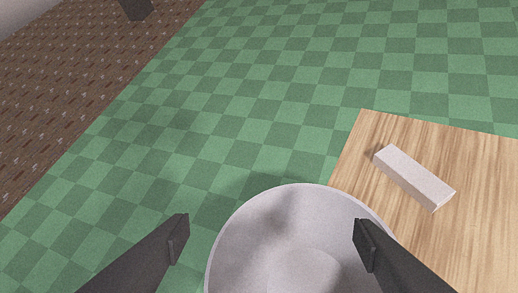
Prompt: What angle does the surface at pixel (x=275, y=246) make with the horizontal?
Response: approximately 65 degrees

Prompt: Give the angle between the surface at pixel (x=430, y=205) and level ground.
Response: approximately 89 degrees

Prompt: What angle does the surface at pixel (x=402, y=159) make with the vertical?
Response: approximately 90 degrees

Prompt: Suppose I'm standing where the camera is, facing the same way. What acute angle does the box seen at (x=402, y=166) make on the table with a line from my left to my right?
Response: approximately 60 degrees

